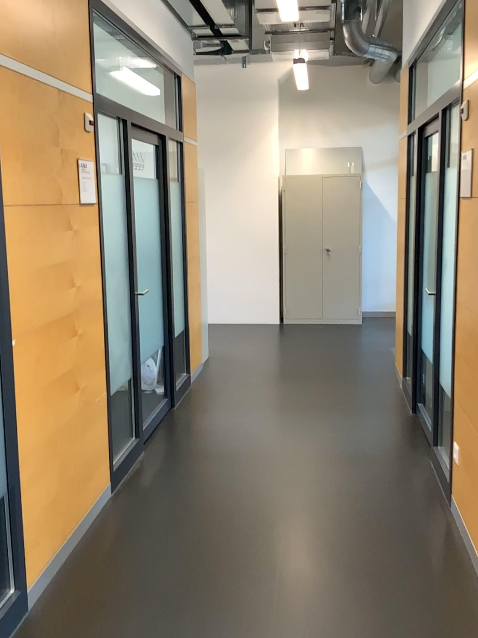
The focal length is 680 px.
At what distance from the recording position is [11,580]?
104 inches

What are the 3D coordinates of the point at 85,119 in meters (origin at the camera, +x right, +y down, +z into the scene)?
(-0.74, -0.96, 3.25)

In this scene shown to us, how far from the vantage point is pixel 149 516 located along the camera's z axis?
347 cm

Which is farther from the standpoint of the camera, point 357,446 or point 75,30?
point 357,446

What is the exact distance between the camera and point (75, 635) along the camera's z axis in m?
2.55

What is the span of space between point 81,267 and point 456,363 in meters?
1.85

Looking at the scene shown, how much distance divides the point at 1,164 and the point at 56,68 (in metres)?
0.75

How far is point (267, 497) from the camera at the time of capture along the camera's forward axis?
365 cm

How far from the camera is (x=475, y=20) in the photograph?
2.80m

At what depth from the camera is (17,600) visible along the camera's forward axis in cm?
265

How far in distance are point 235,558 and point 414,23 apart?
3.66 m

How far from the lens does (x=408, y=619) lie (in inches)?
102

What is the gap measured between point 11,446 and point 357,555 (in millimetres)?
1562

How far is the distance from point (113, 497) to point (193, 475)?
1.64ft

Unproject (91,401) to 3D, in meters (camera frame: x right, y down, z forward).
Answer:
(-0.73, 0.41, 3.39)

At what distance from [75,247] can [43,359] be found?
0.61m

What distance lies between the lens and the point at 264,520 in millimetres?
3403

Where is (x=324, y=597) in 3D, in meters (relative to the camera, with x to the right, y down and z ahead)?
(0.34, 1.10, 2.75)

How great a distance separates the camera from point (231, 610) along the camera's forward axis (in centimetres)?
269
